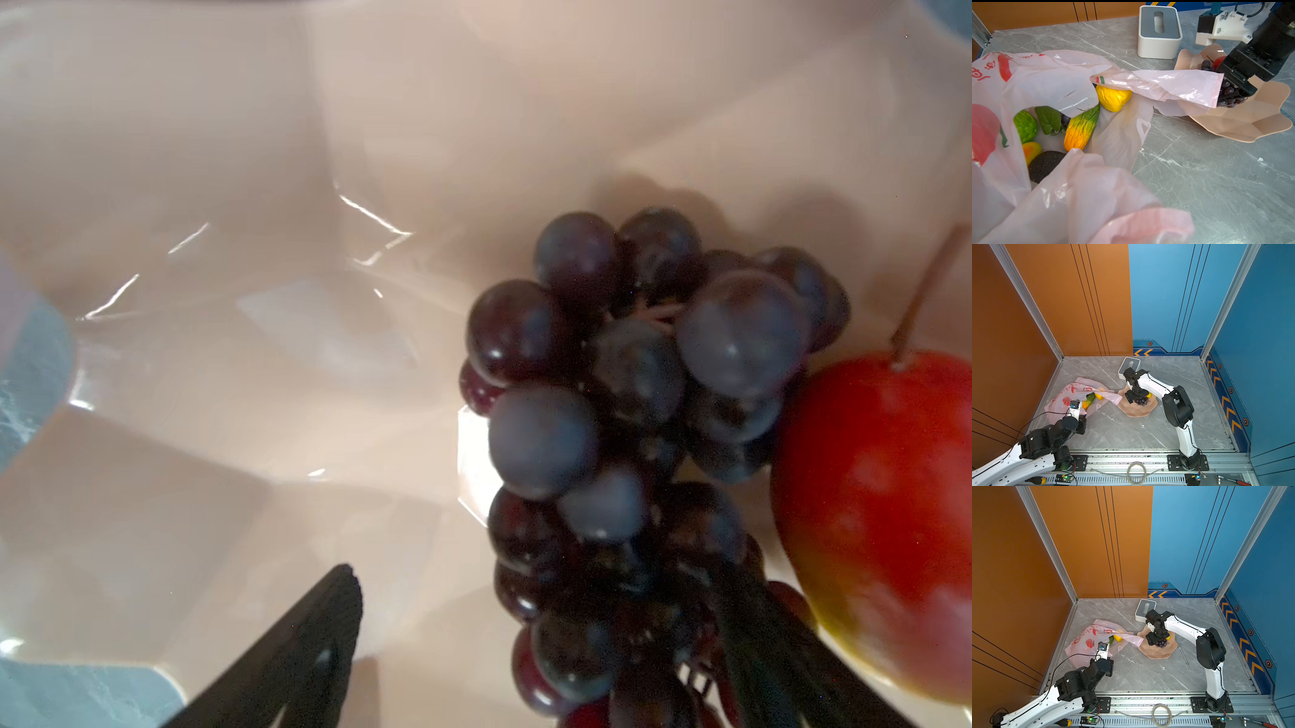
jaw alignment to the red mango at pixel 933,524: right 6.9 cm, then up 3.0 cm
